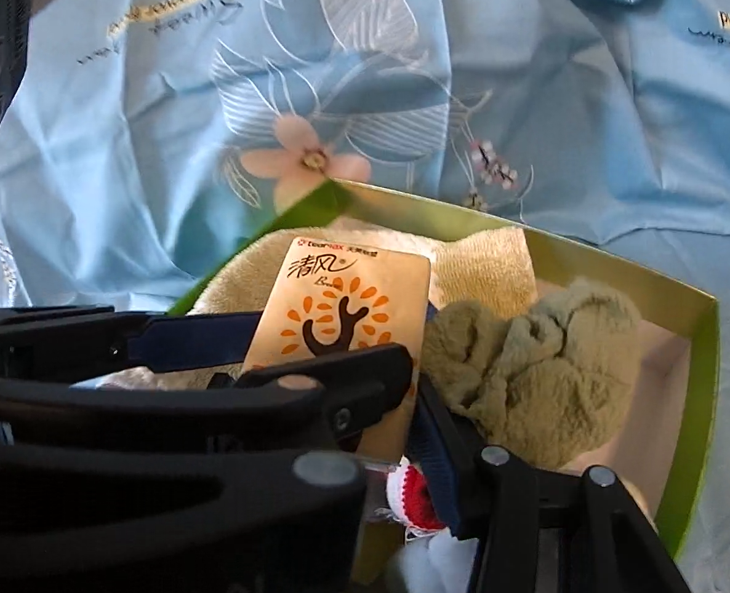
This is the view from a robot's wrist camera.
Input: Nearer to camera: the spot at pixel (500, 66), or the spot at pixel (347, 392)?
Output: the spot at pixel (347, 392)
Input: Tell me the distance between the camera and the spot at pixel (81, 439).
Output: 0.039 m
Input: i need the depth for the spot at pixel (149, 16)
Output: 0.202 m
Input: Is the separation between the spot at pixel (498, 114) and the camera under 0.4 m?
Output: yes
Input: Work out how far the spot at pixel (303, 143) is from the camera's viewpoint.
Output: 0.237 m
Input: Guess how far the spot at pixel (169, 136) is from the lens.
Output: 0.239 m
